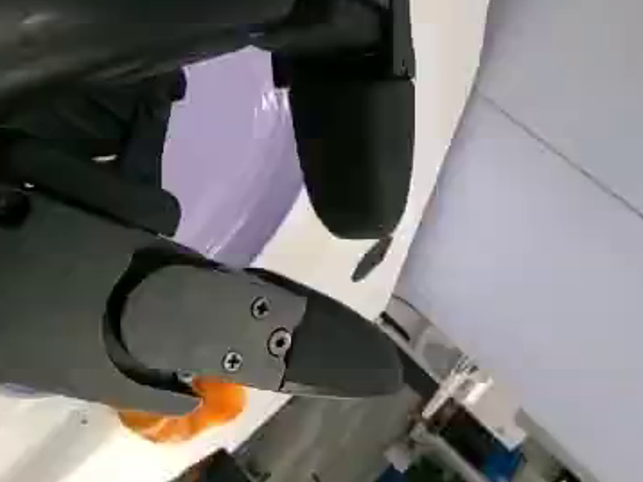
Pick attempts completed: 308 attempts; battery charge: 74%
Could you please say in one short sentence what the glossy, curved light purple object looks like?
It looks like a purple bowl or plate, partly hidden behind the gripper.
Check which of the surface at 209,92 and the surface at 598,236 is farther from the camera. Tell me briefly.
The more distant is the surface at 598,236.
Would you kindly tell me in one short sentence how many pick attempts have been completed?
So far, 308 attempts have been completed.
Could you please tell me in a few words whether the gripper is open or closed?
It is open.
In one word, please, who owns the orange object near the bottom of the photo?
Unknown
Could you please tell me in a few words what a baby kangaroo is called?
A joey.
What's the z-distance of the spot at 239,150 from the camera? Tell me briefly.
Maybe 36.2 cm.
